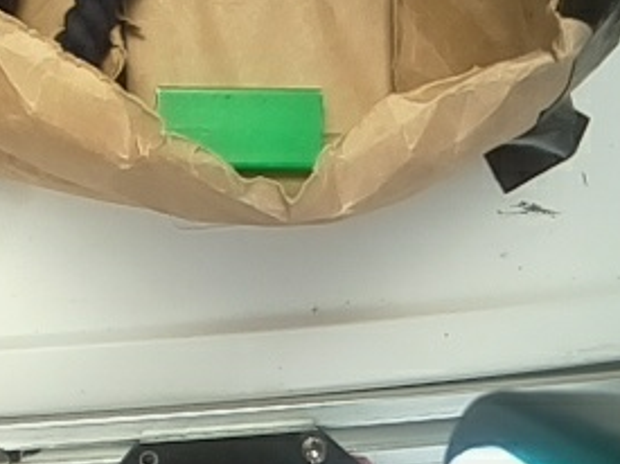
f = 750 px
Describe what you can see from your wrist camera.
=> A crumpled brown paper bag with an open top sits on a smudged white surface, and a bright green rectangular block is inside it, along with something dark and braided at the upper left. A piece of black material sticks out beside the bag on the right. Along the bottom edge are a metallic strip, a black part with screws and a dark rounded shape.
depth from camera for the point at x=440, y=221
=> 30.7 centimeters.
How far off is the point at pixel x=222, y=280 from whoever took this picture?
=> 28.9 centimeters.
Is the point at x=580, y=372 nearer the camera than the point at x=413, y=145, or is it the reverse?
=> The point at x=413, y=145.
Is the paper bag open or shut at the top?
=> The paper bag is open at the top.
What's the distance to the point at x=605, y=172 from the camera position?
=> 32.2 centimeters.
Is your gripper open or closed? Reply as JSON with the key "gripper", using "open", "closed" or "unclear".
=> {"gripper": "unclear"}
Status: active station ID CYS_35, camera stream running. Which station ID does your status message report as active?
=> Station CYS_35
